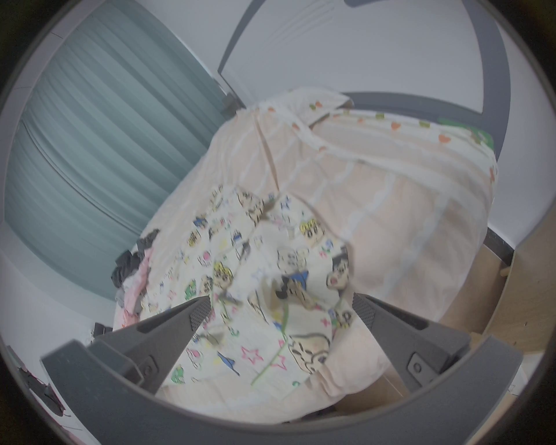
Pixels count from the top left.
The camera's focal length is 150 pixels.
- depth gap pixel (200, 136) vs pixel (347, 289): 44.3 in.
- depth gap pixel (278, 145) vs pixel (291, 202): 3.2 in.
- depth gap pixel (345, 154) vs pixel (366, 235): 3.0 in.
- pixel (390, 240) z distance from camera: 5.7 in.
